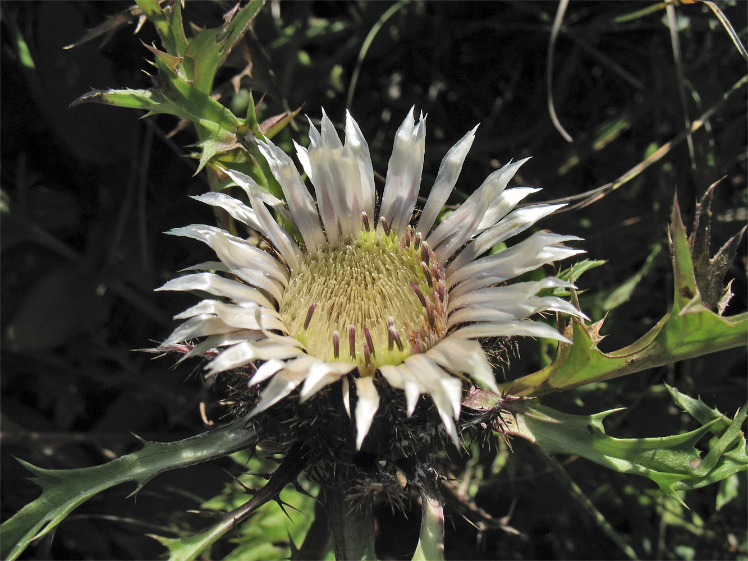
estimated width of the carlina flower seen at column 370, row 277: 0.084 m
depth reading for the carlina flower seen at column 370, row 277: 0.168 m
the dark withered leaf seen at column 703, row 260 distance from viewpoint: 0.151 m
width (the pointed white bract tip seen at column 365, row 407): 0.004 m
